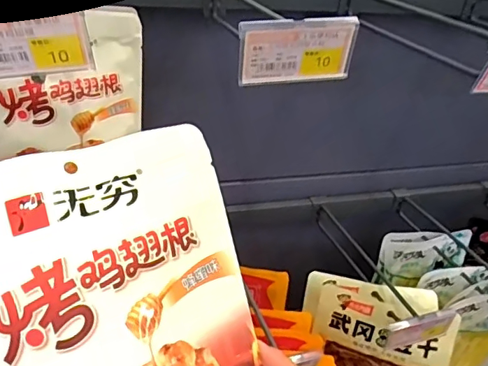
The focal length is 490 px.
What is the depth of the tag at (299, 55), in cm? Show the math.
Opposite edges: (239, 53), (354, 47)
Real span ≈ 7.8 cm
Span in pixels = √((354 − 239)² + (53 − 47)²) = 115 px
Depth = focal length × real span ÷ span in pixels = 490 × 7.8 ÷ 115 = 33.2 cm
